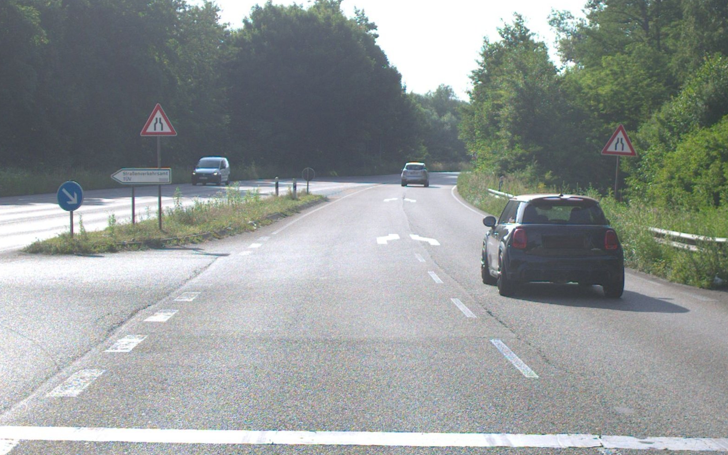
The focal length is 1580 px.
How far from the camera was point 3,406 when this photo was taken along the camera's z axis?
10753 millimetres

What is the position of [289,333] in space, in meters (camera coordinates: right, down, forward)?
(-0.75, 1.06, 16.10)

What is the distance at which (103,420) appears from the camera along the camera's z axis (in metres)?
10.1

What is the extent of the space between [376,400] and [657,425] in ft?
6.76

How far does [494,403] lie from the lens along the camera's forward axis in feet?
36.9

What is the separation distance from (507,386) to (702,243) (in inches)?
554

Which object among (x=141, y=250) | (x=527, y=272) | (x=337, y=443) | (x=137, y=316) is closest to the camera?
(x=337, y=443)

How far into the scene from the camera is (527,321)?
59.8ft

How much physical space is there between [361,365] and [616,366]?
7.44 feet

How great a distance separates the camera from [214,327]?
54.4 feet

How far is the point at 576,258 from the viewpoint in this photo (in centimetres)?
2091

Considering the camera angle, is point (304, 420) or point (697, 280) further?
point (697, 280)

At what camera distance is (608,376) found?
13099 millimetres

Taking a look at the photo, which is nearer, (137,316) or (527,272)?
(137,316)

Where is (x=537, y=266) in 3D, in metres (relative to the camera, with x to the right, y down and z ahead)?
(2.29, 0.51, 20.93)

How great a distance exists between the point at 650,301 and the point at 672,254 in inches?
265

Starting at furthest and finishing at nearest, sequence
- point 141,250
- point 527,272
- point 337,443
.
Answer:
point 141,250, point 527,272, point 337,443

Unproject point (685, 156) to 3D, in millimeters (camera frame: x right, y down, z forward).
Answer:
(12694, -2791, 62545)

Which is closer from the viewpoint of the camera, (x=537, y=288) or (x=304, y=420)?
(x=304, y=420)

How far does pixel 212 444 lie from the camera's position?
931 cm

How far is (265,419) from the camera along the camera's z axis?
1035 cm

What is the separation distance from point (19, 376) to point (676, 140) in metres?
57.6

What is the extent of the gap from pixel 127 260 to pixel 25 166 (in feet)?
149
